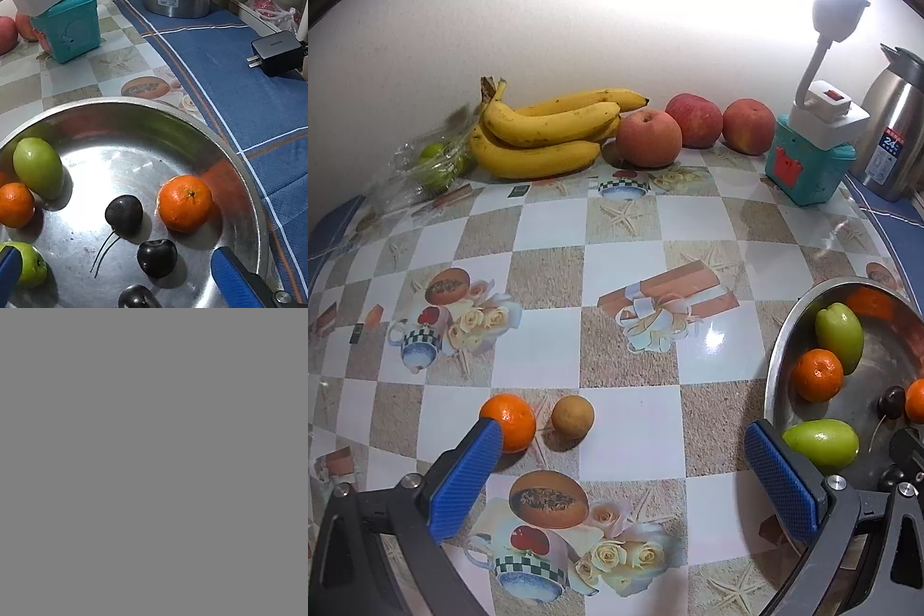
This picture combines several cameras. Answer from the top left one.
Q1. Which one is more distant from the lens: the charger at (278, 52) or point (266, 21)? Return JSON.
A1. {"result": "point (266, 21)"}

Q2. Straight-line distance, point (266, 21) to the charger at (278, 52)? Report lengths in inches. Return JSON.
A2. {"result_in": 8.1}

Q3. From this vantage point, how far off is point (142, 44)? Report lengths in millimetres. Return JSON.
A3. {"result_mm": 300}

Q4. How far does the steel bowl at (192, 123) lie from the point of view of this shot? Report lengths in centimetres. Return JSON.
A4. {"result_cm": 18.1}

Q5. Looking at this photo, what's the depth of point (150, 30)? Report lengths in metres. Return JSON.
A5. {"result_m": 0.327}

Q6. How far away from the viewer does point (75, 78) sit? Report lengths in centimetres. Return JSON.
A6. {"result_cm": 26.0}

